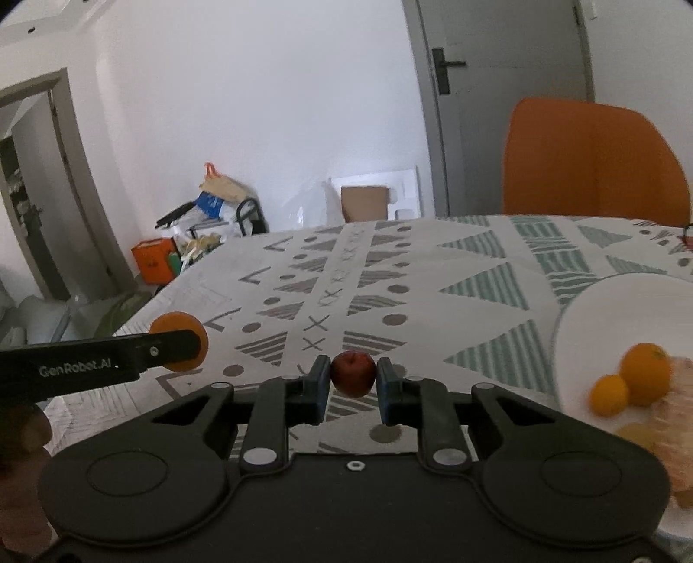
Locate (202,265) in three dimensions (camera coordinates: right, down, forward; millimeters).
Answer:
(-231, -31, 448)

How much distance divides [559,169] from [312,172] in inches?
53.42

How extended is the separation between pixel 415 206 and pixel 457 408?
159.1 cm

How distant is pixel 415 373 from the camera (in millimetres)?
203

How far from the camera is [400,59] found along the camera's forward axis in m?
1.229

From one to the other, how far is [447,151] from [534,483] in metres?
1.582

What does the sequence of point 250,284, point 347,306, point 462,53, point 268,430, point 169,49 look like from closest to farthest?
1. point 268,430
2. point 347,306
3. point 250,284
4. point 462,53
5. point 169,49

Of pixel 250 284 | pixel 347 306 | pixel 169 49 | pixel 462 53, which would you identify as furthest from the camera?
pixel 169 49

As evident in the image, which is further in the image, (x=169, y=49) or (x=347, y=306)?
(x=169, y=49)

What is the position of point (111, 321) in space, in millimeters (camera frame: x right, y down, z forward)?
(-1834, 270, 1902)

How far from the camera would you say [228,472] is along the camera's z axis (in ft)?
0.165

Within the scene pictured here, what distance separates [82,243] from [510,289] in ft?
9.977

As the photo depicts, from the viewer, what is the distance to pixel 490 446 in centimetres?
6.6

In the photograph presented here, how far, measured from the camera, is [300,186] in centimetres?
170.6

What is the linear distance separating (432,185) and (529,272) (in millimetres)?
1370

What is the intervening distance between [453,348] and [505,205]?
0.415 metres

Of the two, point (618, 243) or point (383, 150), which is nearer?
point (618, 243)

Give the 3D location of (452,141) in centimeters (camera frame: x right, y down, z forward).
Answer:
(45.9, -68.7, 138.3)

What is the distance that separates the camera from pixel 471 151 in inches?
54.39

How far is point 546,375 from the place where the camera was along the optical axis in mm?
176

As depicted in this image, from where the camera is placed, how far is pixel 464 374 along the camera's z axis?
0.637 feet

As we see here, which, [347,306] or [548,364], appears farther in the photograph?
[347,306]

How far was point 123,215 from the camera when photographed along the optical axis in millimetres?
2067
